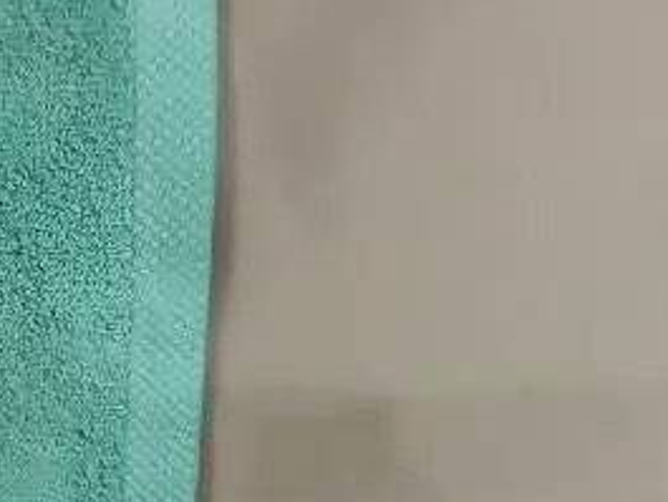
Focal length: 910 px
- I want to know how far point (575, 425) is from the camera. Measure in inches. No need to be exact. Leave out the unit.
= 8
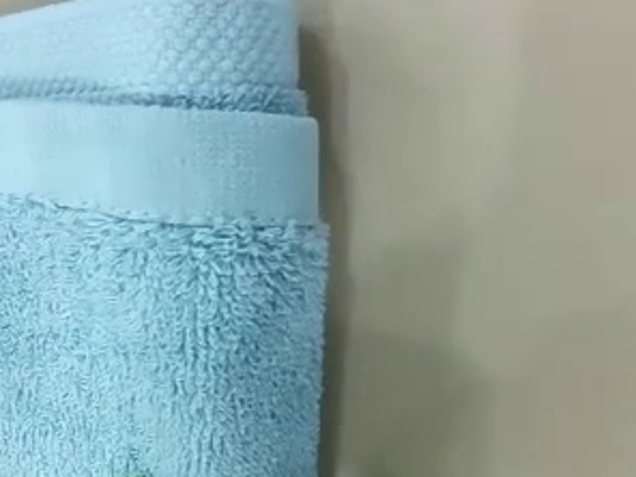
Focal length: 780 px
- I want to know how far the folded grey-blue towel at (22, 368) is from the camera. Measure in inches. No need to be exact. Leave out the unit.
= 6
